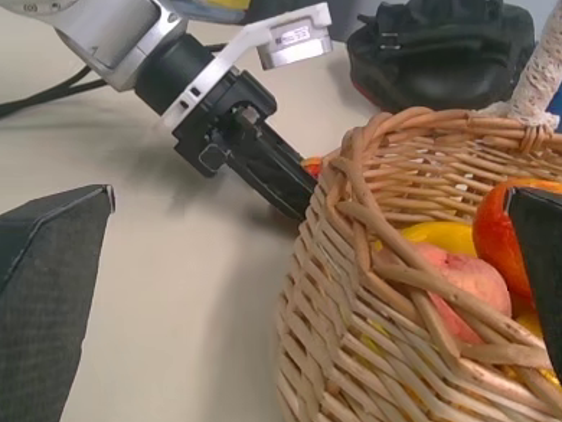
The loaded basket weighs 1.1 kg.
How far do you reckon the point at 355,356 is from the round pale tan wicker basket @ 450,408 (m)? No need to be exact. In the real scene, the point at 355,356 and the round pale tan wicker basket @ 450,408 are separated by 0.04 metres, point to point.
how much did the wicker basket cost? Can't tell the basket's price from the photo.
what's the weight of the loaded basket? The loaded basket weighs 1.1 kg.
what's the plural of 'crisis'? Crises
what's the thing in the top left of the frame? It's a robot arm with a black gripper on the end.
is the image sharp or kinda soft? A bit soft and grainy
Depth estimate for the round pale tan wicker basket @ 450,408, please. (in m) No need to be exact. Relative to the camera, the round pale tan wicker basket @ 450,408 sits at a depth of 0.16 metres.
